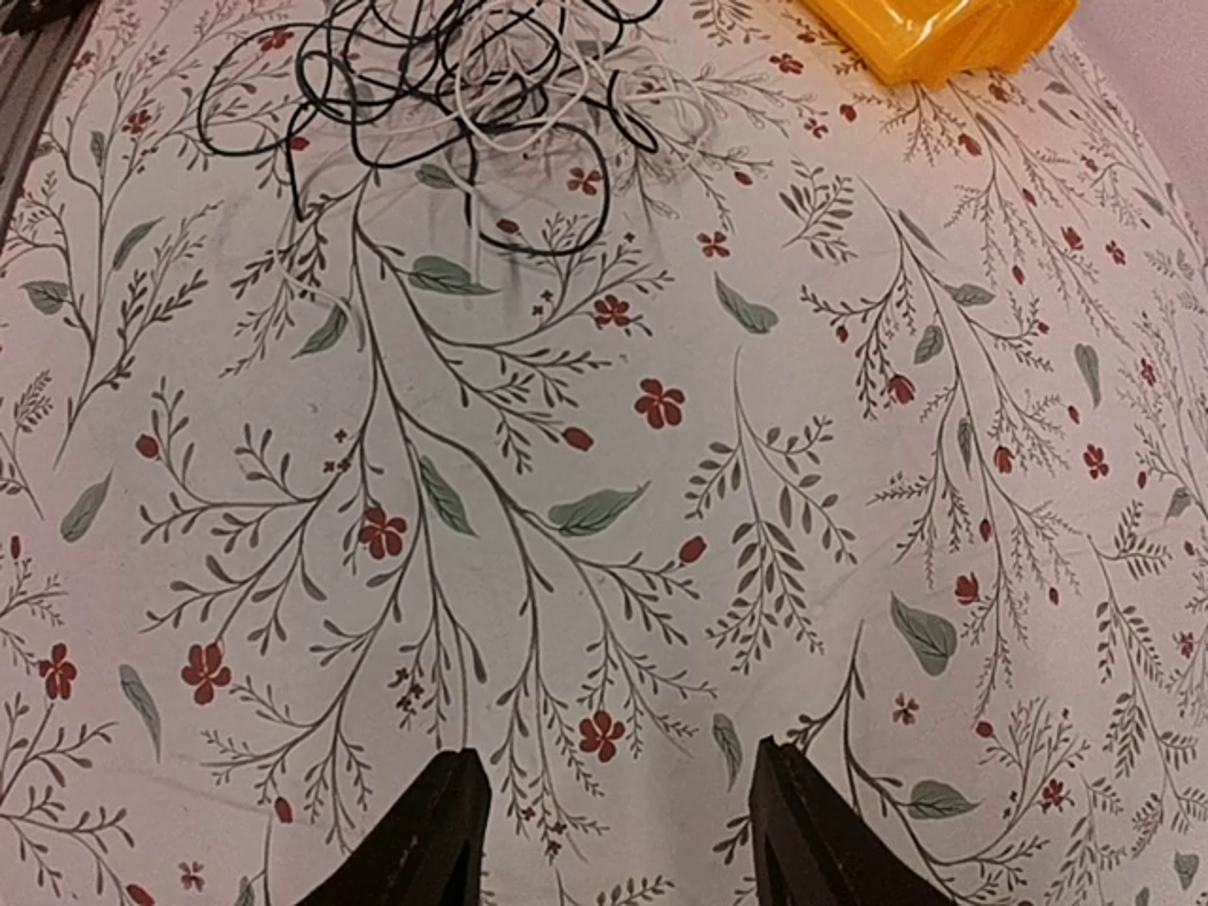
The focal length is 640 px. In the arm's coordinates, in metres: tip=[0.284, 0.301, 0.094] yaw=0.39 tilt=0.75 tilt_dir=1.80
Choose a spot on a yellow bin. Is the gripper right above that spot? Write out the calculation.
Yellow bin: pixel (925, 42)
Where the gripper would land: (572, 717)
Offset right in the picture ≈ 0.156 m
Offset up in the picture ≈ 0.262 m
Picture right, in the arm's axes = (cos(yaw), sin(yaw)) = (cos(0.39), sin(0.39)) = (0.925, 0.380)
Picture up, in the arm's axes = (-sin(yaw), cos(yaw)) = (-0.380, 0.925)
Move = offset right × picture right + offset up × picture up = 0.156 × (0.925, 0.380) + 0.262 × (-0.380, 0.925) = (0.045, 0.302) m
Target = tip + move = (0.284, 0.301) + (0.045, 0.302) = (0.329, 0.603) m
Length of the move = √(0.045² + 0.302²) = 0.305 m
Lined up (within 0.02 m)? 0.305 ≥ 0.02, so no
